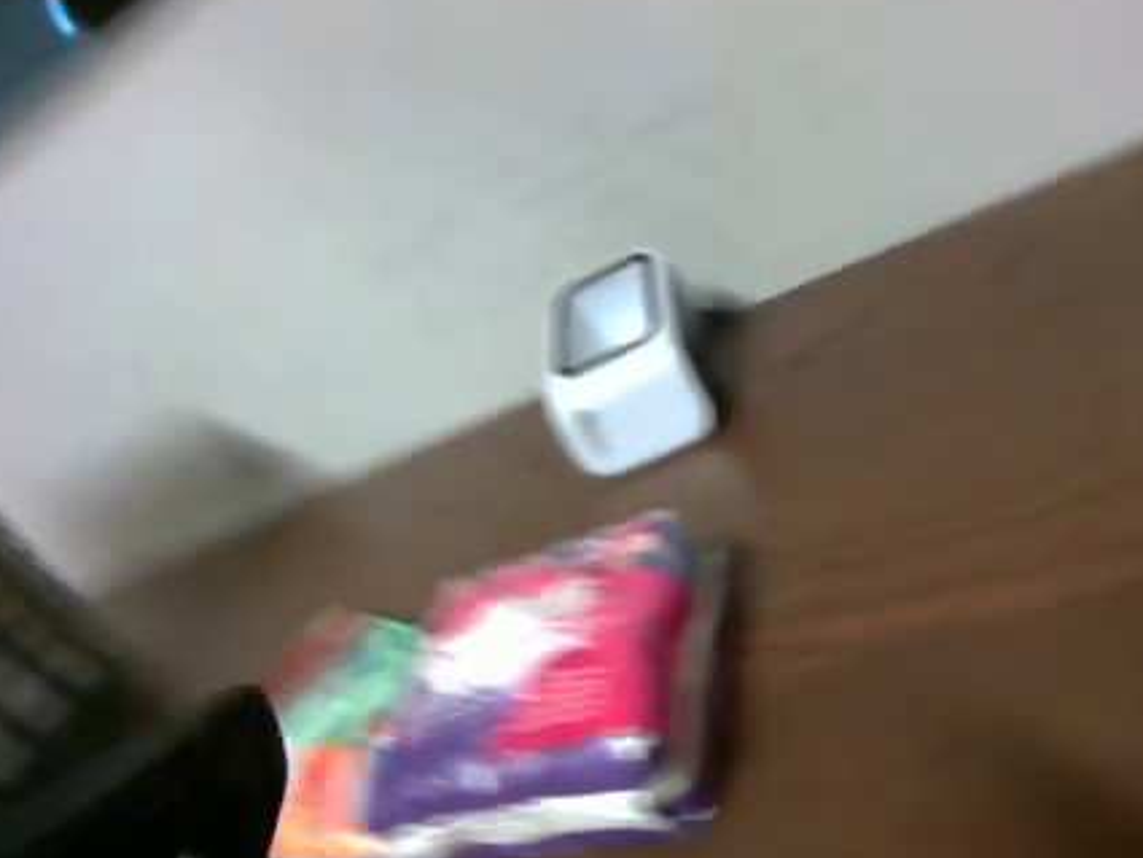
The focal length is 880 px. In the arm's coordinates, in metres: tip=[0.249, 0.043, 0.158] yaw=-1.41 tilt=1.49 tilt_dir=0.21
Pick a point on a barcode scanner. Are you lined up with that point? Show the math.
Barcode scanner: pixel (627, 367)
Going straight down, the gripper lands: below the image
Offset right in the image ≈ -0.108 m
Offset up in the image ≈ 0.380 m
Image right, in the arm's axes = (cos(yaw), sin(yaw)) = (cos(-1.41), sin(-1.41)) = (0.160, -0.987)
Image up, in the arm's axes = (-sin(yaw), cos(yaw)) = (0.987, 0.160)
Move = offset right × image right + offset up × image up = -0.108 × (0.160, -0.987) + 0.380 × (0.987, 0.160) = (0.358, 0.167) m
Target = tip + move = (0.249, 0.043) + (0.358, 0.167) = (0.607, 0.210) m
Distance to move = √(0.358² + 0.167²) = 0.395 m
Lined up (within 0.02 m)? 0.395 ≥ 0.02, so no
